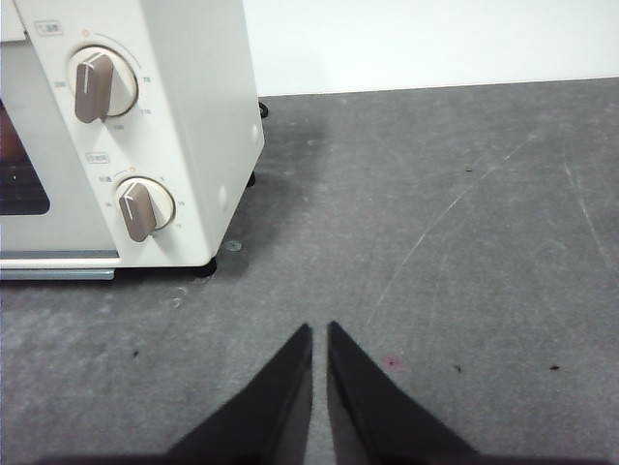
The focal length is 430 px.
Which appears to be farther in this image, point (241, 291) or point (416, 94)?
point (416, 94)

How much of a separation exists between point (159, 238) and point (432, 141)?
34.4cm

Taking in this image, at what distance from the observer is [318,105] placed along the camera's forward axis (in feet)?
2.123

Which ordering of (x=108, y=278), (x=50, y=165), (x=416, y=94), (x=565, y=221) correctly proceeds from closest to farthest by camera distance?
1. (x=50, y=165)
2. (x=108, y=278)
3. (x=565, y=221)
4. (x=416, y=94)

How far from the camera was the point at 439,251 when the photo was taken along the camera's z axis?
1.104 ft

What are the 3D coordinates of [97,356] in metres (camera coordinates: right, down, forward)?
(-0.137, 0.078, 0.273)

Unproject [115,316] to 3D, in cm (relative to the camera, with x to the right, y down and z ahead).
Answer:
(-13.9, 5.9, 30.2)

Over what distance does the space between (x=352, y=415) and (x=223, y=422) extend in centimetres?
2.3

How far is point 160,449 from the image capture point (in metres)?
0.220

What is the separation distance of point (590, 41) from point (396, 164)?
1.299 ft

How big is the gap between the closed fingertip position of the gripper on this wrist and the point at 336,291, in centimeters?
18.5

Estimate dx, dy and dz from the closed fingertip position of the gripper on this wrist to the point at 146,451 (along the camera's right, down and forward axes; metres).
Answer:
(-0.086, 0.081, 0.096)

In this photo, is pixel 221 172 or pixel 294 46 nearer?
pixel 221 172

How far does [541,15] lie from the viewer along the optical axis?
610 millimetres

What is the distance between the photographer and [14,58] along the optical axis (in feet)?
0.748

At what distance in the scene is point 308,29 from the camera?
2.111 ft

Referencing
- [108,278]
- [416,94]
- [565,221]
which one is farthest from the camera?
[416,94]

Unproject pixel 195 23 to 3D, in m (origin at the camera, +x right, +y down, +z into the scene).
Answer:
(-0.076, -0.129, 0.273)

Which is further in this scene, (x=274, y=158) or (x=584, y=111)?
(x=584, y=111)

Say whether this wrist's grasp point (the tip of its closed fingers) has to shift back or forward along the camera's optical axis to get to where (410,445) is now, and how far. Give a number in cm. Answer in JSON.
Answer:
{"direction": "back", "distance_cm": 5.6}

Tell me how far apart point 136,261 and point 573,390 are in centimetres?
27.3

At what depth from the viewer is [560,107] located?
22.43 inches

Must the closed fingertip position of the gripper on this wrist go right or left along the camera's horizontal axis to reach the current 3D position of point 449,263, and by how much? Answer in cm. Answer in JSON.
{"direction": "right", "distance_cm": 9.7}

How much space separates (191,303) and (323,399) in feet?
0.404

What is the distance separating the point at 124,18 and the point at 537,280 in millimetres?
293

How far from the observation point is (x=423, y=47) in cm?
64.6

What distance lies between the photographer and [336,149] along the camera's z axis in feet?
1.680
